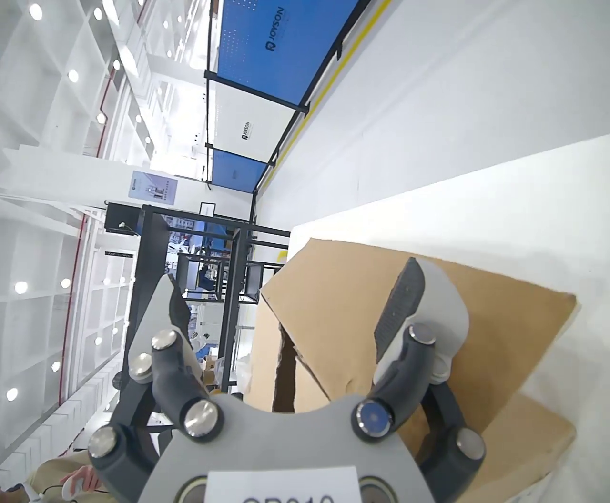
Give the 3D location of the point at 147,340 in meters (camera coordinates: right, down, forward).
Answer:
(-0.055, 0.032, 0.085)

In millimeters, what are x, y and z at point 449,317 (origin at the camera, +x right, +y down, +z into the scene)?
(53, 22, 81)

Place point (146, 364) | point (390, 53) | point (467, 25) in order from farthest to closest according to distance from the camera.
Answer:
point (390, 53), point (467, 25), point (146, 364)

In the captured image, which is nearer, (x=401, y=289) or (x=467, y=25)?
(x=401, y=289)

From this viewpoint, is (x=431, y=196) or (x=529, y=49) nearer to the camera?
(x=431, y=196)

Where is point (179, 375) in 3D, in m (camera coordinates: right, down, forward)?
(-0.036, 0.036, 0.070)

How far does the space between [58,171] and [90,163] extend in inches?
17.52

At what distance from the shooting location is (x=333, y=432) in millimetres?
58

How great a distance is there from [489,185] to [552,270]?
0.093m

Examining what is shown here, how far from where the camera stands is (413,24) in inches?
47.72

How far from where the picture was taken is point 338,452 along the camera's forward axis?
2.19 inches

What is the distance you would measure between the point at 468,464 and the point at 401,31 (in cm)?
198.1

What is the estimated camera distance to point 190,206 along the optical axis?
3.564m

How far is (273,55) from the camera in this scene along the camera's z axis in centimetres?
199.9

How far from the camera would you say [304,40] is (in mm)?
1843

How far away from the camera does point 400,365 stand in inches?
2.80

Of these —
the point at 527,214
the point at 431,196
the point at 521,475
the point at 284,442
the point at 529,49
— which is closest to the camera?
the point at 284,442

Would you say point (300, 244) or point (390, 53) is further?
point (390, 53)

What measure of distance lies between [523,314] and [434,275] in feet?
0.277

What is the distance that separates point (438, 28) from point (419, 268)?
5.331ft

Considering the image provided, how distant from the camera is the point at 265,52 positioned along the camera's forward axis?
1.959 m

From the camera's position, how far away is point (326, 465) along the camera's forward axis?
0.054m

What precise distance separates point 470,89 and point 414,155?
335mm
